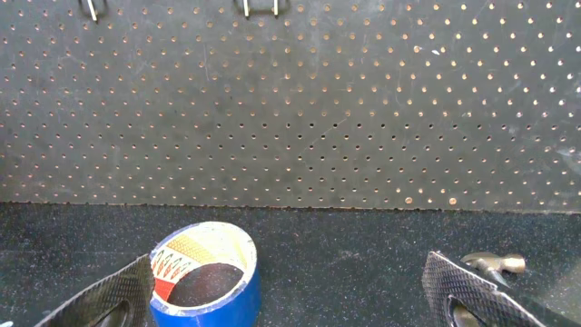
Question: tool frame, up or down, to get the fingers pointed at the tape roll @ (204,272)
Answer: down

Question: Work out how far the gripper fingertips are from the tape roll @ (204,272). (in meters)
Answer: 0.213 m

